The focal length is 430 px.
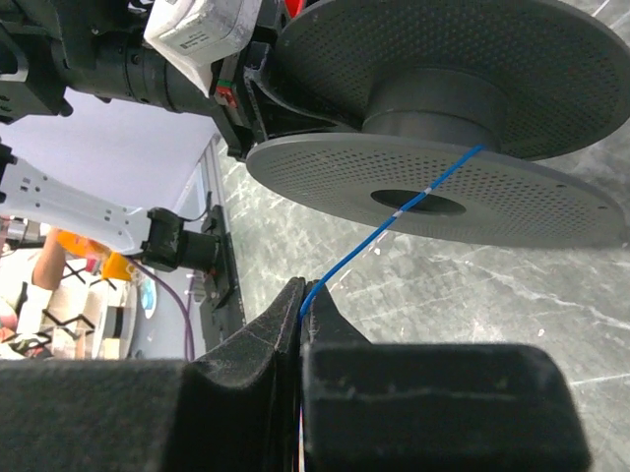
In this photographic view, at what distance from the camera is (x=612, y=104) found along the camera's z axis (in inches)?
7.39

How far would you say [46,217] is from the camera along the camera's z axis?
52.5 centimetres

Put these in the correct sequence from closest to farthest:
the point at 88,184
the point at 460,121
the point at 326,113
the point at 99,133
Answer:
the point at 460,121
the point at 326,113
the point at 99,133
the point at 88,184

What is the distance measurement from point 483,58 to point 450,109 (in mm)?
25

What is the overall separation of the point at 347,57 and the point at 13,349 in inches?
118.30

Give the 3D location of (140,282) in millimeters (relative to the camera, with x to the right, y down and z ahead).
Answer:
(-440, 117, 1084)

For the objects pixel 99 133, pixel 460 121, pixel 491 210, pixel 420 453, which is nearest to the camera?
pixel 420 453

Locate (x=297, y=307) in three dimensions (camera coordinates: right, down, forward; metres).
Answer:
(-0.004, 0.018, 0.111)

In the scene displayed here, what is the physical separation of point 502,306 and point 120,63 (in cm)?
30.1

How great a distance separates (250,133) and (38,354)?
9.367ft

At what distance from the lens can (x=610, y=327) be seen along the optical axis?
9.84 inches

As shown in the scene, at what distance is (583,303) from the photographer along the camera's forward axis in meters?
0.266

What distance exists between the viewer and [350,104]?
250 mm

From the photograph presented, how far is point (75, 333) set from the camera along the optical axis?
109.73 inches

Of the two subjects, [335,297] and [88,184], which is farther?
[88,184]

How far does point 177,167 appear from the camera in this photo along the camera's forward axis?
94.8 cm

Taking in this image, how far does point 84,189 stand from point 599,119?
0.959 m

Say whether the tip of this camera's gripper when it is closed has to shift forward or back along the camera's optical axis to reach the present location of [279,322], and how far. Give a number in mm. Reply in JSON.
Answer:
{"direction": "back", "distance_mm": 50}

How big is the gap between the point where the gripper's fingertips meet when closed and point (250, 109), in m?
0.142

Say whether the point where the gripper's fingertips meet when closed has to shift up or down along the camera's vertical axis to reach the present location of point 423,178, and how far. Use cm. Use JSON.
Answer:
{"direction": "up", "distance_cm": 4.4}

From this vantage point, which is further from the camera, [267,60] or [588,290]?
[588,290]

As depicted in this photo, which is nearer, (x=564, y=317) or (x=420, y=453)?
(x=420, y=453)

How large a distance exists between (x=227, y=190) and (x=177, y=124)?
20.7 centimetres

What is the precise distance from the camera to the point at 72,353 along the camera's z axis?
8.884ft

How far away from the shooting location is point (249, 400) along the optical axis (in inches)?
1.77

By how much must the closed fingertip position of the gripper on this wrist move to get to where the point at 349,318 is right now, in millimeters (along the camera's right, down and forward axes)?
(39, 66, 289)

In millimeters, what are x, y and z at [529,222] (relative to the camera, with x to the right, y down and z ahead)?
(110, -7, 217)
